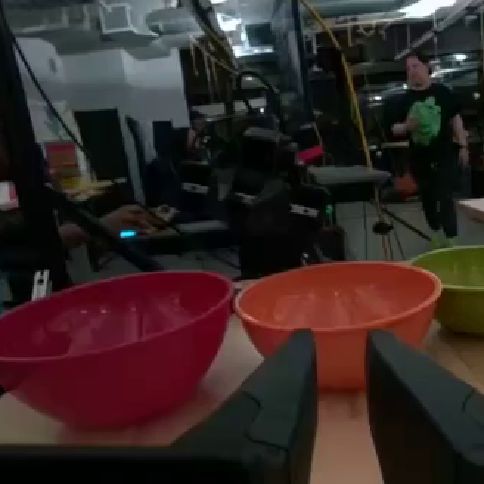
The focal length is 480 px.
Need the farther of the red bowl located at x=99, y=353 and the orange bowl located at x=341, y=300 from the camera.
The orange bowl

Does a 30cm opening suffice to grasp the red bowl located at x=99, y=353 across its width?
Yep

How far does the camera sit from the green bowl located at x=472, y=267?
Approx. 66cm

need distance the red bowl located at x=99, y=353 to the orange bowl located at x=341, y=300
Approx. 31cm

